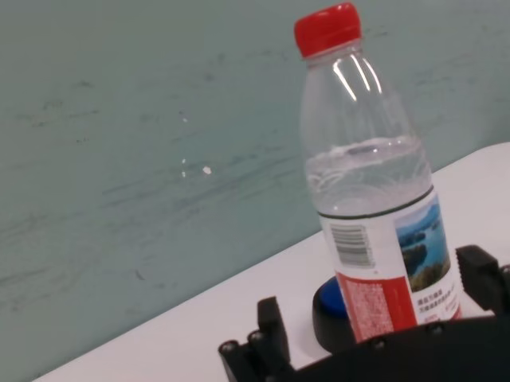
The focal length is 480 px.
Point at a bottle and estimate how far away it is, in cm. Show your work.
Position in the image: (367, 169)
Opposite edges: (308, 186), (424, 153)
Apparent span = sqrt((424 - 308)^2 + (186 - 153)^2) = 121 px
Actual span: about 6.2 cm
Distance = focal length * actual span / apparent span = 480 * 6.2 / 121 = 24.6 cm
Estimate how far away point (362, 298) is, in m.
0.261
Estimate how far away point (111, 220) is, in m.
0.473
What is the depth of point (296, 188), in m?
0.577
